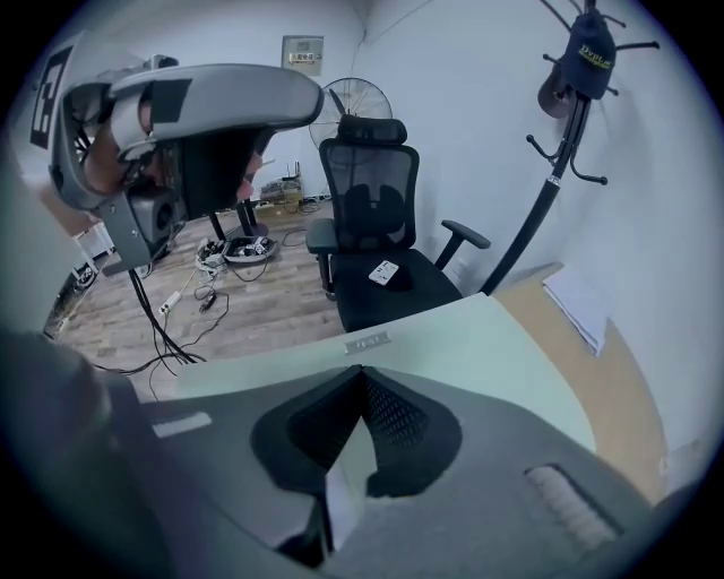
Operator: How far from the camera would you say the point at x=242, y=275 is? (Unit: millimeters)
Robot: 1224
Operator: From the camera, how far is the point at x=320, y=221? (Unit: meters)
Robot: 0.517
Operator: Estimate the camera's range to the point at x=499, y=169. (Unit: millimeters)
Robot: 542
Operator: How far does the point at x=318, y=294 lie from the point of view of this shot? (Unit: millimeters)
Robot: 1161
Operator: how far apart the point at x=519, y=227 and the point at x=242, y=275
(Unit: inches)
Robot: 69.6
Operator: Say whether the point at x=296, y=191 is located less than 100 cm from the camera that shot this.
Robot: no
